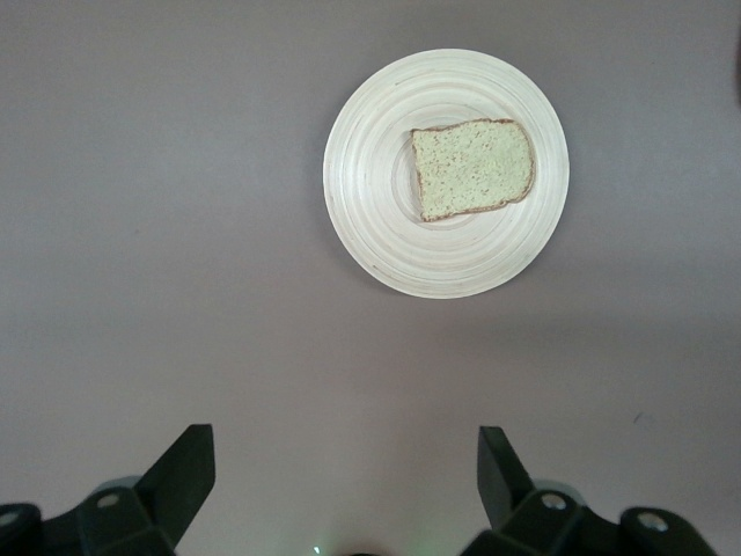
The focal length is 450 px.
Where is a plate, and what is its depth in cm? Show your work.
Pixel: (461, 255)
Edge pixels: (436, 49), (455, 297)
Span in pixels = √((455 - 436)² + (297 - 49)²) = 249 px
True span ≈ 29.8 cm
Distance = focal length · true span / span in pixels = 450 · 29.8 / 249 = 53.9 cm
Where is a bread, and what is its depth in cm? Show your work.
Pixel: (475, 165)
Edge pixels: (416, 176), (533, 158)
Span in pixels = √((533 - 416)² + (176 - 158)²) = 118 px
True span ≈ 14.2 cm
Distance = focal length · true span / span in pixels = 450 · 14.2 / 118 = 54.2 cm
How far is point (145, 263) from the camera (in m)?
0.632
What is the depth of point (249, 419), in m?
0.663
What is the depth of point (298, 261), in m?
0.621
